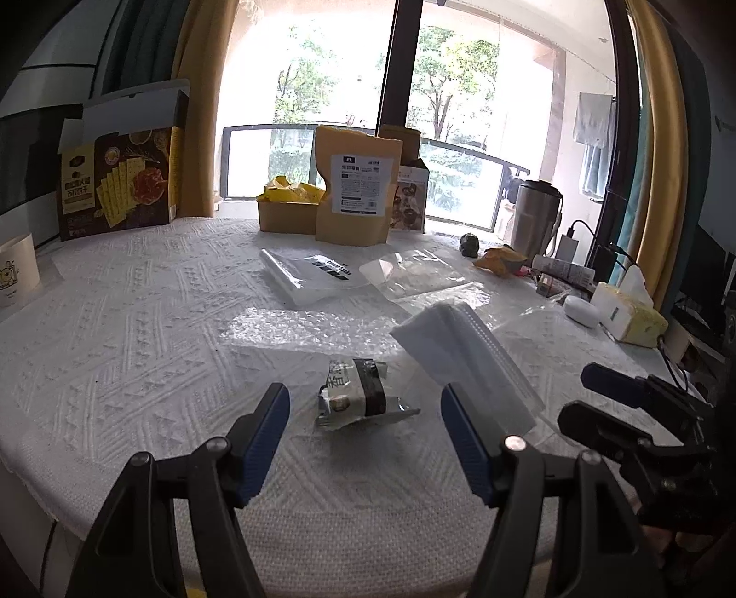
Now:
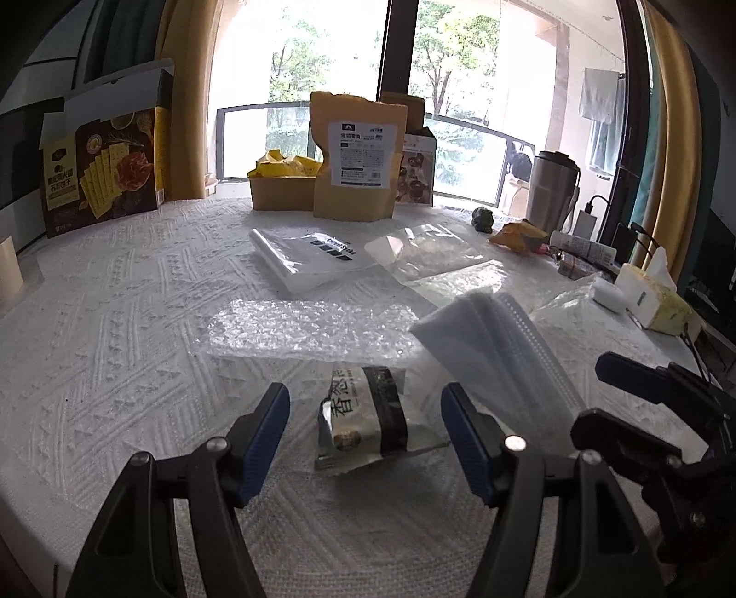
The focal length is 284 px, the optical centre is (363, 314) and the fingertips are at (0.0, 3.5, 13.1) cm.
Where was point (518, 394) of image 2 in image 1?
[476, 382]
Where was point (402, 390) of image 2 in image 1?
[382, 373]
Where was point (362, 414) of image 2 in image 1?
[351, 386]
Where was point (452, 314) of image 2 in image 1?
[422, 320]
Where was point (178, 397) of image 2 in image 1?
[203, 380]
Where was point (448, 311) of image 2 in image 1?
[419, 318]
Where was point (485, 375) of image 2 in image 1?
[449, 367]
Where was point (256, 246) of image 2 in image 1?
[266, 264]
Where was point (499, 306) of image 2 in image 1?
[459, 314]
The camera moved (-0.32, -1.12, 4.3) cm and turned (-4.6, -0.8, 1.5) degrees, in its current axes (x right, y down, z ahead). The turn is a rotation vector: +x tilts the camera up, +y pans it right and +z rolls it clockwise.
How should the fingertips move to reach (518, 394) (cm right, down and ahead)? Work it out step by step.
Same point in image 1: (476, 382)
Lens distortion: too large to triangulate
Depth by eye ≈ 11.5 cm
Right of the camera ≈ 7.3 cm
Down from the camera ≈ 3.8 cm
From the fingertips = (right, down, depth) − fingertips = (7.3, 3.8, 11.5) − (0.0, 3.5, 13.1) = (7.3, 0.3, -1.6) cm
Between the fingers? no
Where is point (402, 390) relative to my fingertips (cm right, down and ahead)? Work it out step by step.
Same point in image 1: (382, 373)
Lens distortion: small
With the camera's turn undone = (382, 373) rotated by (4.6, 0.8, -1.5) degrees = (387, 349)
Shift in y = 349 − 390 = -41 px
Pixels from centre = 349 − 314 = 35 px
Depth = (focal length × move down − pixels from centre × move ahead) ÷ shift = (284 × (-1.12) − 35 × 4.3) ÷ (-41) = (-318.08 − 150.5) ÷ (-41) = -468.58 ÷ (-41) = 11.4 cm
Right of the camera ≈ 1.6 cm
Down from the camera ≈ 3.2 cm
From the fingertips = (right, down, depth) − fingertips = (1.6, 3.2, 11.4) − (0.0, 3.5, 13.1) = (1.6, -0.3, -1.7) cm
Between the fingers? yes
